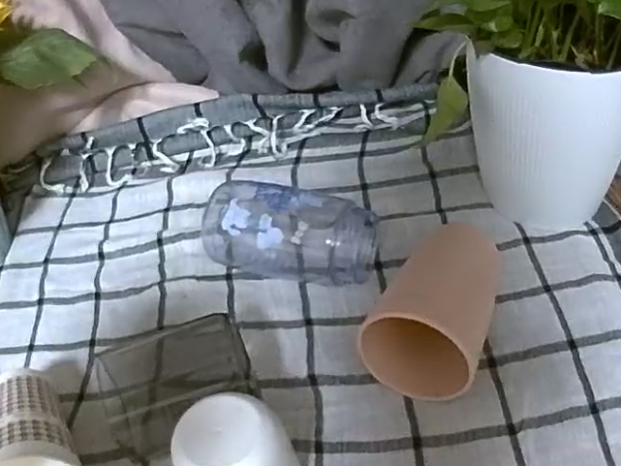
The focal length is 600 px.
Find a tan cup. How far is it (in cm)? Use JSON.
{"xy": [432, 314], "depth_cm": 34.0}
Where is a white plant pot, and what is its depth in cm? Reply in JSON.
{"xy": [553, 133], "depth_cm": 39.9}
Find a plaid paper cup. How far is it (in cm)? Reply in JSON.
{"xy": [27, 448], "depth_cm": 30.1}
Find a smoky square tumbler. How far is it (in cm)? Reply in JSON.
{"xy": [170, 380], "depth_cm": 40.6}
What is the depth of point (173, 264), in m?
0.488
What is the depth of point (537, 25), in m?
0.397
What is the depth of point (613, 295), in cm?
42.6
